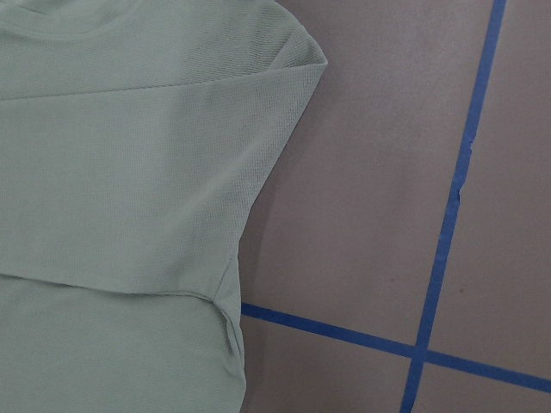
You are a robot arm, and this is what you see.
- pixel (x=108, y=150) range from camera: 34cm.
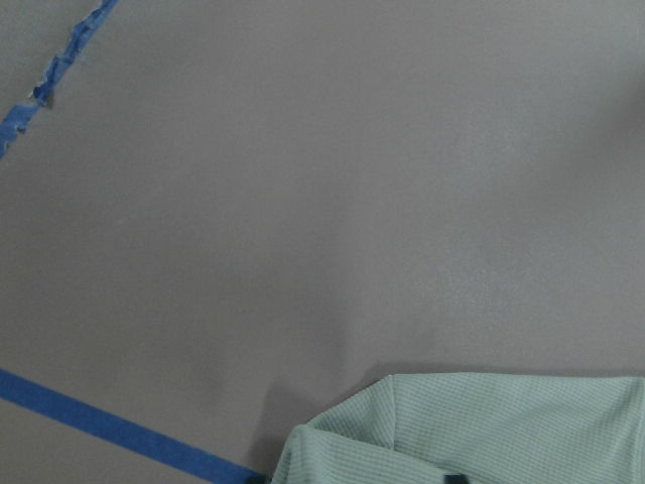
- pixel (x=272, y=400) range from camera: 21cm.
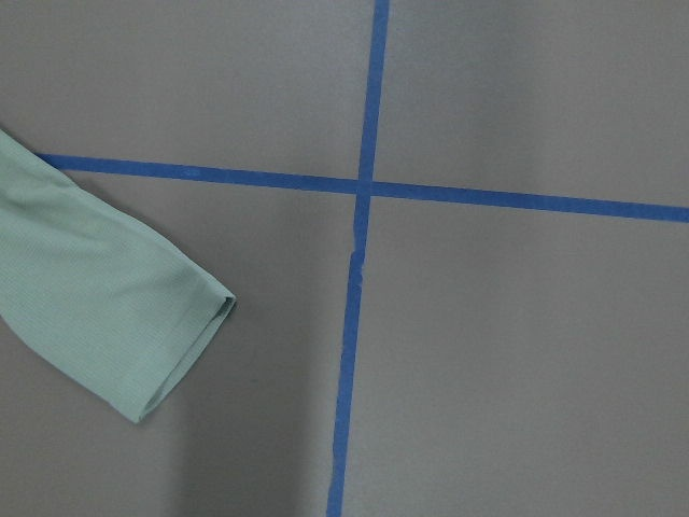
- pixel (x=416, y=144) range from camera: 34cm.
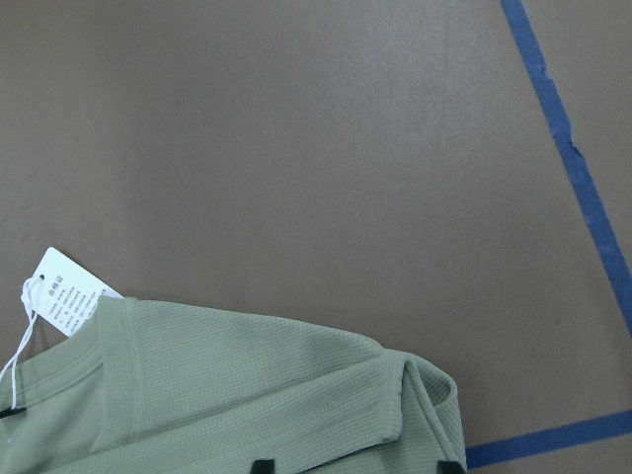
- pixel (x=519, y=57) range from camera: 24cm.
